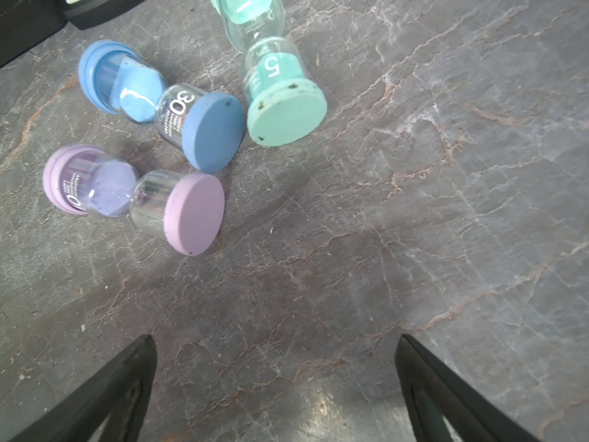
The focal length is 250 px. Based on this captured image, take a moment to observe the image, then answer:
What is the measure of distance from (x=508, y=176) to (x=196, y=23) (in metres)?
0.224

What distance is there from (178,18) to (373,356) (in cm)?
25.5

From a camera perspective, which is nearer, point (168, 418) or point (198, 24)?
point (168, 418)

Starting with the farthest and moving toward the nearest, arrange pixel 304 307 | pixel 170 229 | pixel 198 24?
pixel 198 24, pixel 304 307, pixel 170 229

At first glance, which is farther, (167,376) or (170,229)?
(167,376)

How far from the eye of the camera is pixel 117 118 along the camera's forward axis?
18.4cm

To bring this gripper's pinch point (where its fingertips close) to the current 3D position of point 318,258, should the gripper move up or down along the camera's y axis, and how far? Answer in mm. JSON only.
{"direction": "up", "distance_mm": 28}

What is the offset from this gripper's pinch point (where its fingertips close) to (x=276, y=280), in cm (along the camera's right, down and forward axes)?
(-0.5, -1.5, 5.1)

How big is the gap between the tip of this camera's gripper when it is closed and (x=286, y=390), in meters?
0.059

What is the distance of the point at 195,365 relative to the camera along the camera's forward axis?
0.151 metres

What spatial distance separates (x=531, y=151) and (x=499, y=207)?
3.1 centimetres

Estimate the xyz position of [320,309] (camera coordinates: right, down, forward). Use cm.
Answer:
(1.4, 4.6, 14.2)

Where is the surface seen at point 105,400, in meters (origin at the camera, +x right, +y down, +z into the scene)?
(-0.054, 0.048, 0.068)

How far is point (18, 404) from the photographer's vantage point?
0.559ft

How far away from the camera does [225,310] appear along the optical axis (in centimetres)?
15.1

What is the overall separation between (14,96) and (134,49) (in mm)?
135

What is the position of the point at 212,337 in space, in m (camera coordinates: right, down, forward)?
(-0.051, 0.067, 0.151)

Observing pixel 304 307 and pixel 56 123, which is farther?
pixel 56 123

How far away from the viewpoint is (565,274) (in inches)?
4.93

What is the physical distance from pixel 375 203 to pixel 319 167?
3.8 centimetres

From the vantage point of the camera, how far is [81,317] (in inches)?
6.66

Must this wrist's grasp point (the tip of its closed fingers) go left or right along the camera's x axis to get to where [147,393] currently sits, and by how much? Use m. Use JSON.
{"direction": "left", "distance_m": 0.048}

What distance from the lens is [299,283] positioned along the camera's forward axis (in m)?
0.145

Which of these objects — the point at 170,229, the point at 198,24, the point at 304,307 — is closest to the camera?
the point at 170,229

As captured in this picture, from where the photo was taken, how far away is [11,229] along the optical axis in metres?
0.191

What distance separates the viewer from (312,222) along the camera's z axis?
14.8 cm

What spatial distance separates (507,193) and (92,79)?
0.244 m
